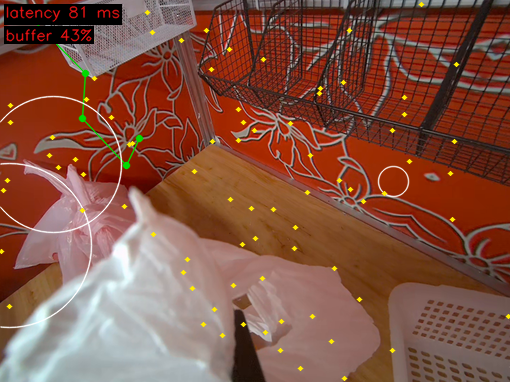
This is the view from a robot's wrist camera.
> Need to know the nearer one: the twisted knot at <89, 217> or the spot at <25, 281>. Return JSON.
{"answer": "twisted knot at <89, 217>"}
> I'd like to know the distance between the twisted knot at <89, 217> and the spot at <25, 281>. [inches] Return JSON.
{"answer_in": 18.2}
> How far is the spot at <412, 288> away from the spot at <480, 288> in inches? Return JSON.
{"answer_in": 7.6}
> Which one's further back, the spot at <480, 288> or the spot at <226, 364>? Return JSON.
{"answer": "spot at <480, 288>"}
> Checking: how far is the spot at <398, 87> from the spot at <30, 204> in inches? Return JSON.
{"answer_in": 31.2}
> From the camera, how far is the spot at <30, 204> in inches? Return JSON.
{"answer_in": 20.3}
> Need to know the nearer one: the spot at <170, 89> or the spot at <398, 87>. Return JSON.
{"answer": "spot at <398, 87>"}
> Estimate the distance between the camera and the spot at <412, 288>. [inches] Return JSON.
{"answer_in": 13.9}
